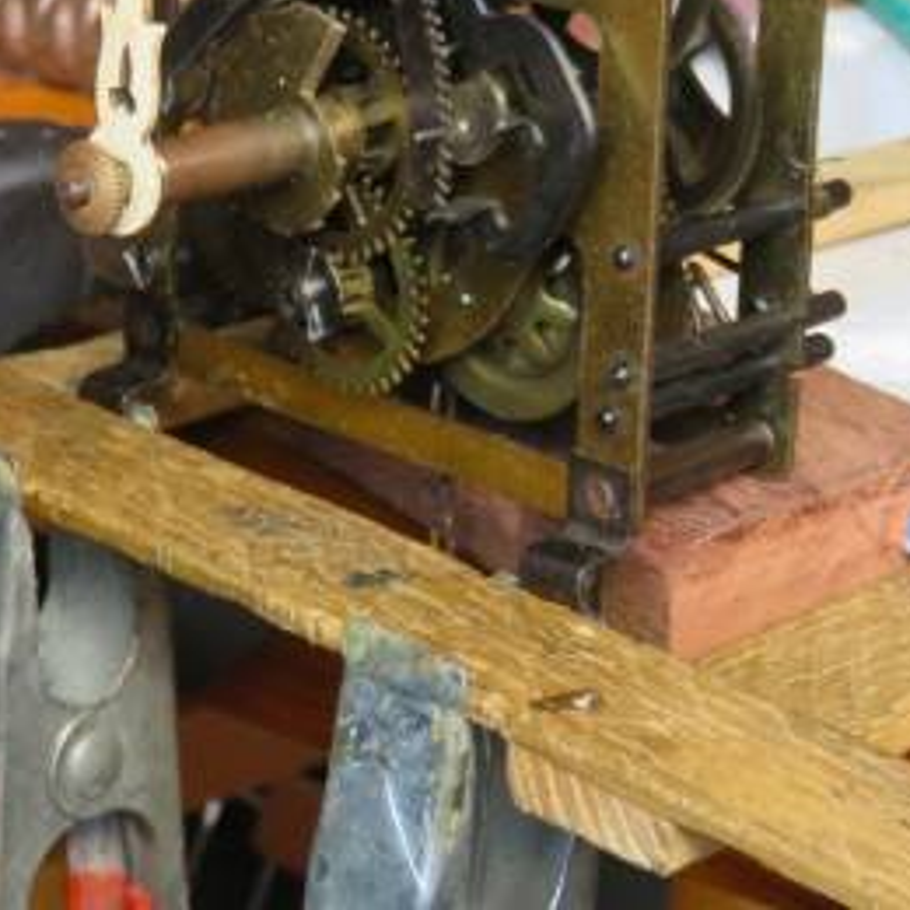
camera to the brass arbor shaft at column 208, row 162 distance pls
(1) 7.5 cm
(2) 40.1 cm
(3) 13.1 cm
(4) 22.9 cm
Answer: 2
Report the point-to-point distance between the brass arbor shaft at column 208, row 162 and the pencil at column 897, row 8.
(1) 25.7 cm
(2) 61.1 cm
(3) 39.6 cm
(4) 94.3 cm
Answer: 1
How long would a straight line from pixel column 292, row 117 to pixel column 243, row 330 be?
(1) 3.9 cm
(2) 2.2 cm
(3) 6.9 cm
Answer: 1
